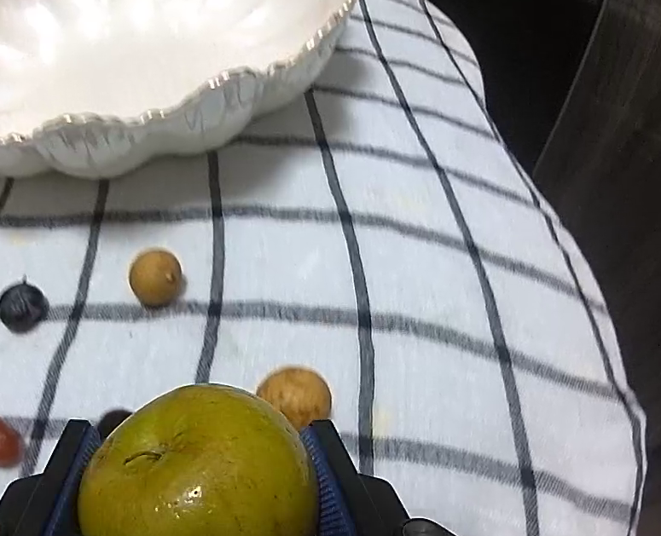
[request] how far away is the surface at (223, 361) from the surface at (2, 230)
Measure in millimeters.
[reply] 136 millimeters
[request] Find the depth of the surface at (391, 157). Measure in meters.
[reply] 0.276 meters
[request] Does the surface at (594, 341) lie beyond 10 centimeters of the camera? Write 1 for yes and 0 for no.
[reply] 1
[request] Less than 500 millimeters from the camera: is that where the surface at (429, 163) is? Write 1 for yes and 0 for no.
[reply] 1
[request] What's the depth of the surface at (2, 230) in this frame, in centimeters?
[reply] 22.6 centimeters
